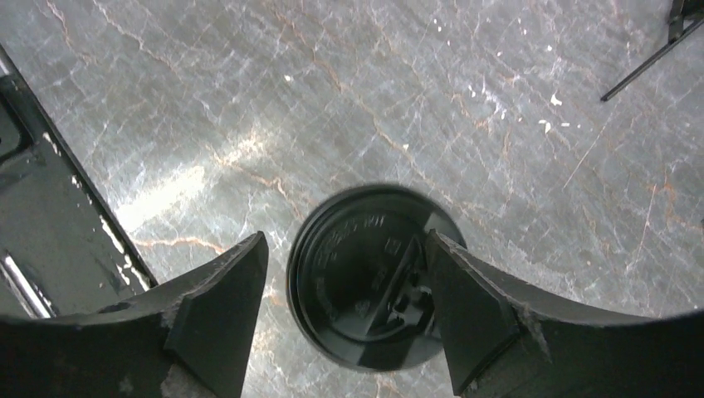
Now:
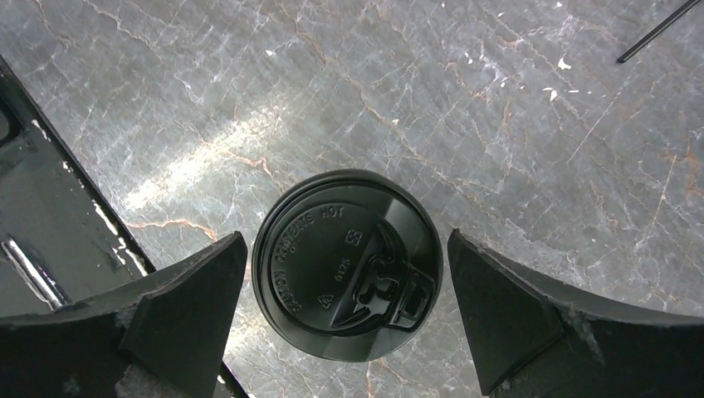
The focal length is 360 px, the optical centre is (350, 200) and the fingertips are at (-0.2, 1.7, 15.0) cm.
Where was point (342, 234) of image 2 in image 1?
[382, 242]
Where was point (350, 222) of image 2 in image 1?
[391, 232]
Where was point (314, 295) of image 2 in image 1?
[352, 302]
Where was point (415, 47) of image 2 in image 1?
[424, 79]
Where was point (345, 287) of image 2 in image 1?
[381, 295]
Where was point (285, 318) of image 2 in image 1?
[322, 325]
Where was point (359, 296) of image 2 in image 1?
[394, 305]
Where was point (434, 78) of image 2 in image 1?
[441, 108]
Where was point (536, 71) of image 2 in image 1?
[532, 105]
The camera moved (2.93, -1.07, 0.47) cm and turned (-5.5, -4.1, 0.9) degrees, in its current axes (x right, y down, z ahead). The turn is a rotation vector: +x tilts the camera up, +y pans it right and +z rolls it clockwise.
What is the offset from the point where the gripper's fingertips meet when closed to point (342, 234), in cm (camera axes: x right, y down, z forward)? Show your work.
Match in image 1: (382, 242)
Lens distortion: small
Without the rotation = (382, 242) rotated by (5.5, 4.1, -0.9) degrees = (408, 207)
Parallax in x = 408 - 342 = 66 px
Pixels from centre = 408 - 350 = 58 px
Depth = (focal length · move right - pixels from centre · move ahead) / parallax = (360 · 2.93 - 58 · 0.47) / 66 = (1054.8 - 27.26) / 66 = 1027.54 / 66 = 15.6 cm
Right of the camera = (x - centre x) · depth / focal length = (342 - 350) · 15.6 / 360 = -0.3 cm
Down from the camera = (y - centre y) · depth / focal length = (234 - 200) · 15.6 / 360 = 1.5 cm
From the fingertips = (right, down, depth) - fingertips = (-0.3, 1.5, 15.6) - (-0.2, 1.7, 15.0) = (-0.1, -0.2, 0.6) cm
Between the fingers? maybe
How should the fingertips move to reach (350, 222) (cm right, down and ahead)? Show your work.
Match in image 1: (391, 232)
Lens distortion: small
Without the rotation = (391, 232) rotated by (5.5, 4.1, -0.9) degrees = (417, 197)
Parallax in x = 417 - 350 = 67 px
Pixels from centre = 417 - 350 = 67 px
Depth = (focal length · move right - pixels from centre · move ahead) / parallax = (360 · 2.93 - 67 · 0.47) / 67 = (1054.8 - 31.49) / 67 = 1023.31 / 67 = 15.3 cm
Right of the camera = (x - centre x) · depth / focal length = (350 - 350) · 15.3 / 360 = 0.0 cm
Down from the camera = (y - centre y) · depth / focal length = (222 - 200) · 15.3 / 360 = 0.9 cm
From the fingertips = (right, down, depth) - fingertips = (0.0, 0.9, 15.3) - (-0.2, 1.7, 15.0) = (0.2, -0.8, 0.3) cm
Between the fingers? maybe
